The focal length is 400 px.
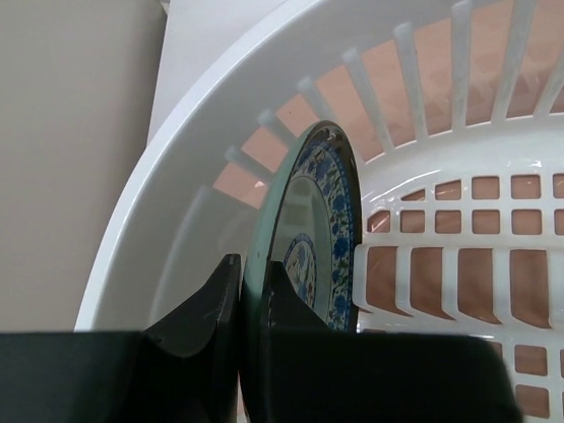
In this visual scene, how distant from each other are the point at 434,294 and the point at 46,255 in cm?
29.4

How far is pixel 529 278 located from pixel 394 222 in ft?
0.276

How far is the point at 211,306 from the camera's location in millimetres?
95

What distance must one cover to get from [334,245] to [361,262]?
0.108 feet

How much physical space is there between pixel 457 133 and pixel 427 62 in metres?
0.079

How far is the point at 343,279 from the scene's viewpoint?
0.220 metres

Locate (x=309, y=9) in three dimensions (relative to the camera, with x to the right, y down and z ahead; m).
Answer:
(0.010, -0.073, 0.146)

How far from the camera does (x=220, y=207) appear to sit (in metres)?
0.194

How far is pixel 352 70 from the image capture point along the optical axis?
177 millimetres

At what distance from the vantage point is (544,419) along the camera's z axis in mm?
215

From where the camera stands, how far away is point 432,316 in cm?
24.4

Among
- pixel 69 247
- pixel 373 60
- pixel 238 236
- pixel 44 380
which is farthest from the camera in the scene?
pixel 69 247

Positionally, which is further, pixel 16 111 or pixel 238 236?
pixel 16 111

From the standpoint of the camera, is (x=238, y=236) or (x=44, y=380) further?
(x=238, y=236)

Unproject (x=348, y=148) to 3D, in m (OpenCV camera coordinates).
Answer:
(0.031, -0.029, 0.190)

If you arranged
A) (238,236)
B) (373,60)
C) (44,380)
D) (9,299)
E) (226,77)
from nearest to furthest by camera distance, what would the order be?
(44,380), (226,77), (373,60), (238,236), (9,299)

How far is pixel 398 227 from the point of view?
0.270 metres

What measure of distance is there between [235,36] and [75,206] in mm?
209

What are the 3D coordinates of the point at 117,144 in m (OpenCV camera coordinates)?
(-0.159, -0.064, 0.383)

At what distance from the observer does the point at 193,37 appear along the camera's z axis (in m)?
0.386

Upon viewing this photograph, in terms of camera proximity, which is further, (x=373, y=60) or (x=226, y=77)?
(x=373, y=60)

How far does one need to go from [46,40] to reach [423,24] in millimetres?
294

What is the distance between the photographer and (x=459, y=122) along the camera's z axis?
0.236 meters
